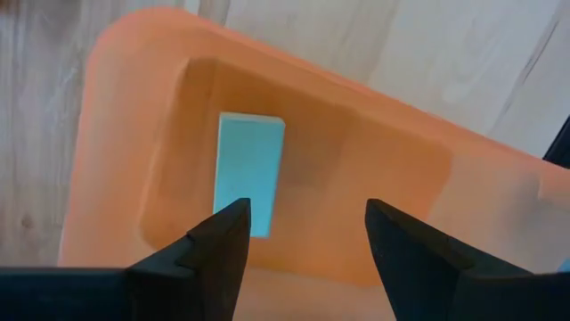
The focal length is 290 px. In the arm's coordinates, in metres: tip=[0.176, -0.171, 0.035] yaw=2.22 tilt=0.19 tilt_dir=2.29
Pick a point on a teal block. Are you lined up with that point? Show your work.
Teal block: at (251, 174)
Spot straight below the gripper: (287, 166)
Error right in the picture ~ -0.021 m
Error up in the picture ~ 0.004 m
Picture right, in the arm's axes = (cos(yaw), sin(yaw)) = (cos(2.22), sin(2.22)) = (-0.605, 0.797)
Picture up, in the arm's axes = (-sin(yaw), cos(yaw)) = (-0.797, -0.605)
Move = error right * picture right + error up * picture up = -0.021 * (-0.605, 0.797) + 0.004 * (-0.797, -0.605) = (0.010, -0.019) m
Goal = tip + move = (0.176, -0.171) + (0.010, -0.019) = (0.186, -0.190) m
Length of the move = sqrt(0.010**2 + (-0.019)**2) = 0.021 m
Lined up (within 0.02 m)? 0.021 >= 0.02, so no
